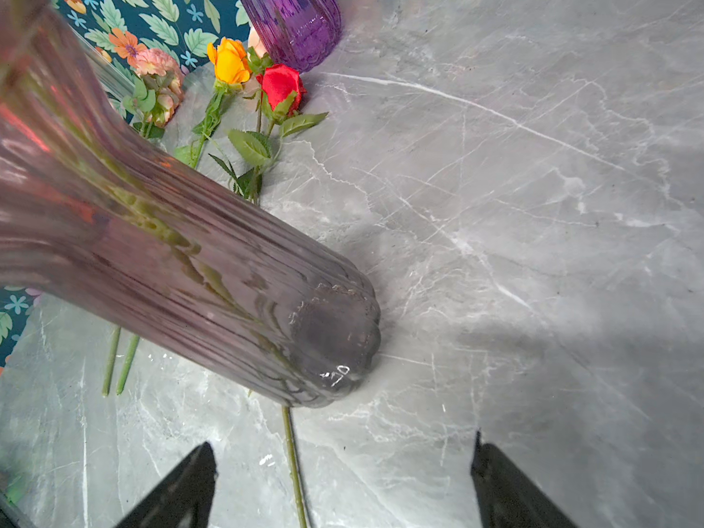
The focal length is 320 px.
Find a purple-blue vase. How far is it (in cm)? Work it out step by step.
Pixel: (299, 26)
Edge pixels: (260, 36), (340, 36)
Size in the image = 340 - 260 = 80 px
Real size: about 10.1 cm
Depth = focal length * real size / size in the image = 320 * 10.1 / 80 = 40.4 cm
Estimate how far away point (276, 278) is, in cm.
16.0
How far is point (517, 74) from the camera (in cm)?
25.9
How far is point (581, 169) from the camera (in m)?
0.206
